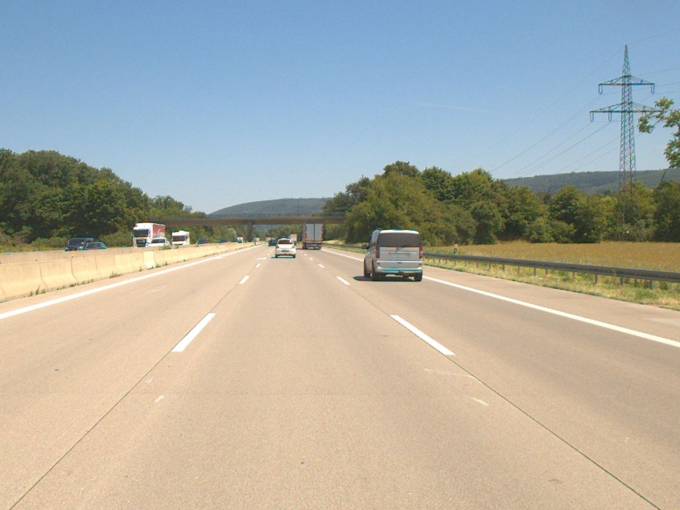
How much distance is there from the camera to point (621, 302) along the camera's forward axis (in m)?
22.3

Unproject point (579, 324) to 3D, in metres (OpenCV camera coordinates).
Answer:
(4.52, 1.24, 16.23)

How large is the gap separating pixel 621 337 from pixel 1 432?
1033 centimetres

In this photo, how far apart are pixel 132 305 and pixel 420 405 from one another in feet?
42.6

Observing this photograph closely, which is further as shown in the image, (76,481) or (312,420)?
(312,420)

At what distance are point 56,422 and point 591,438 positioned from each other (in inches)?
171

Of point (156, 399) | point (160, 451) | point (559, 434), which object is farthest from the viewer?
point (156, 399)

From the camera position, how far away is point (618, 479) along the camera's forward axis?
223 inches

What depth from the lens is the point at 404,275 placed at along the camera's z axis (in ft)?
102

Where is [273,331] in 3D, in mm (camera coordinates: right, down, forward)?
(-1125, 1235, 14336)

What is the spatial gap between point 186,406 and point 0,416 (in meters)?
1.61

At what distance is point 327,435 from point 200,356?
184 inches

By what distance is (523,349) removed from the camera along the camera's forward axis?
40.2ft

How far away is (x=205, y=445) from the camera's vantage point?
6.27m

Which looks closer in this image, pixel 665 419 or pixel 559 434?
pixel 559 434

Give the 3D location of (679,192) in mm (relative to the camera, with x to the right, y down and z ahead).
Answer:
(14369, -2535, 36435)

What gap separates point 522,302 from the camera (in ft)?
70.9

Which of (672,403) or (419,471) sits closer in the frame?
(419,471)

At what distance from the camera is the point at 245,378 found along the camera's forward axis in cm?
937

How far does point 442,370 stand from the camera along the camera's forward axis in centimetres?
1018

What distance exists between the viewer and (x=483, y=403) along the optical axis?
8169mm

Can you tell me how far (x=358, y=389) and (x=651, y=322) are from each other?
32.9ft

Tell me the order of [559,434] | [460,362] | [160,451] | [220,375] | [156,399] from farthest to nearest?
[460,362] > [220,375] > [156,399] > [559,434] > [160,451]
